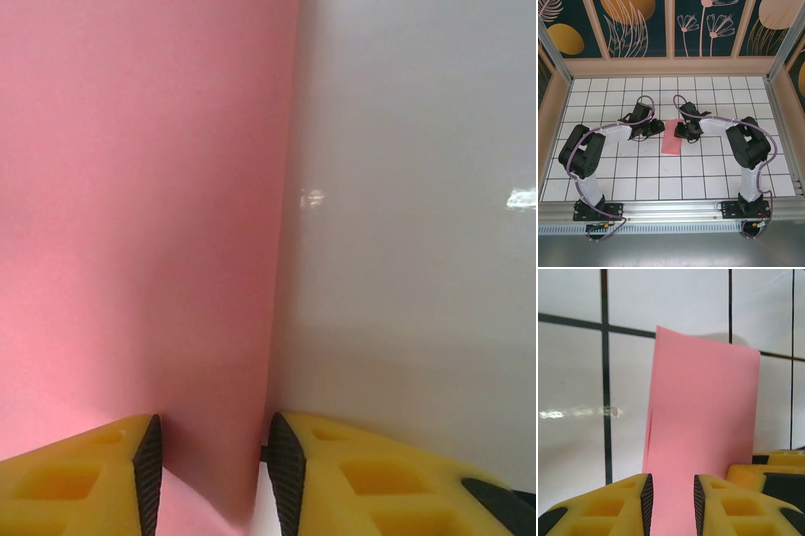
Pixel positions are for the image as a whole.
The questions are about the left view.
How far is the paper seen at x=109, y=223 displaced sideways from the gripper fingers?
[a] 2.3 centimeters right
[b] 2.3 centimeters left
b
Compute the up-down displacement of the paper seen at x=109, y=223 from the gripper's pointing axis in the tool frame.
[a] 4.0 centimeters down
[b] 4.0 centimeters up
b
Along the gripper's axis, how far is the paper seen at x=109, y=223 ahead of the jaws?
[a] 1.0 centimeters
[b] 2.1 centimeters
b
